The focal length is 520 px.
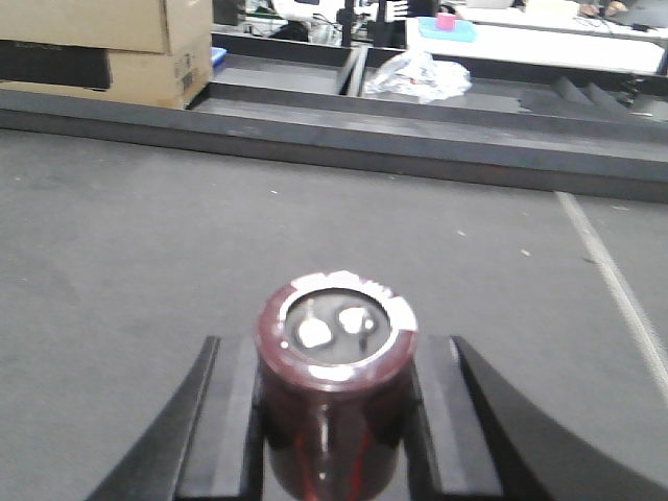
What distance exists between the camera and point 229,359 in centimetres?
10.1

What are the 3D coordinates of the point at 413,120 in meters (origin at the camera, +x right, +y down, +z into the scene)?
(0.184, -0.262, 1.188)

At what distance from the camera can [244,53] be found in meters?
1.945

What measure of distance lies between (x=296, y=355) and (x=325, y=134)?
0.854 meters

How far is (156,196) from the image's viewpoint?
0.810 meters

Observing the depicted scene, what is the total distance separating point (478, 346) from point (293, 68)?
148.0 cm

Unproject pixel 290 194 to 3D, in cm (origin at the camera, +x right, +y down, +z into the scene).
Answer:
(-7.1, -6.6, 85.8)

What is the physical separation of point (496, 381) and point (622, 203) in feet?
3.142

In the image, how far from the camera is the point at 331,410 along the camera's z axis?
9.4 cm

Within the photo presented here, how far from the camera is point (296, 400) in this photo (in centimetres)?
9.3

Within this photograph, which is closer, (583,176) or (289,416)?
(289,416)

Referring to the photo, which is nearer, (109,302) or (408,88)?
(109,302)

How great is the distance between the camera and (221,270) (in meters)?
0.676

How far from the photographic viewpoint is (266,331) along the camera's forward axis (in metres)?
0.098

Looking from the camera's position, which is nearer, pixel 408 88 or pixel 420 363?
pixel 420 363

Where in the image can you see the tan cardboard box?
(105, 25)

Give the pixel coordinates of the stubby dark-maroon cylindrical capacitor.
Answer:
(336, 365)

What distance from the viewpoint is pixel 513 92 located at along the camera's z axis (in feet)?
5.626

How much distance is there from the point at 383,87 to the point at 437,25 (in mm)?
838
